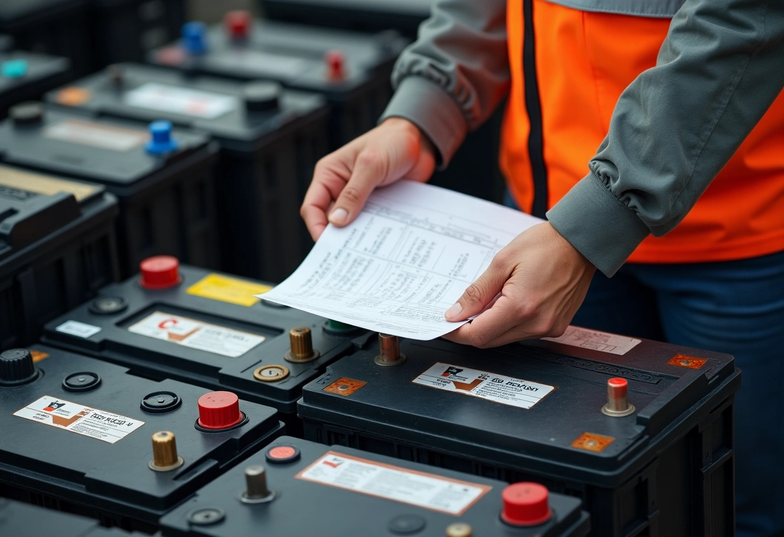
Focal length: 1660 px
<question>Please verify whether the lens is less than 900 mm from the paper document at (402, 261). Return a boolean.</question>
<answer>False</answer>
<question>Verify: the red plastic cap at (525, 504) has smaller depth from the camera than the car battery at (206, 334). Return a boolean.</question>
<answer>True</answer>
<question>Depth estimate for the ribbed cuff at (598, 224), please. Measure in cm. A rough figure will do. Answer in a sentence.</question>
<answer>In this image, the depth of the ribbed cuff at (598, 224) is roughly 147 cm.</answer>
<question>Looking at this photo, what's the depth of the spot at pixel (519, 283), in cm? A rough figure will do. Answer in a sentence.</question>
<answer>The depth of the spot at pixel (519, 283) is 145 cm.</answer>
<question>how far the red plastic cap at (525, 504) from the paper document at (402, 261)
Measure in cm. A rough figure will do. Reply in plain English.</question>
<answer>Straight-line distance, the red plastic cap at (525, 504) to the paper document at (402, 261): 39 cm.</answer>
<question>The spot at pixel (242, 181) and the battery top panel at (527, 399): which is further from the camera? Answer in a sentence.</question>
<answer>Ranking the spot at pixel (242, 181) and the battery top panel at (527, 399) by depth, the farther comes out as the spot at pixel (242, 181).</answer>
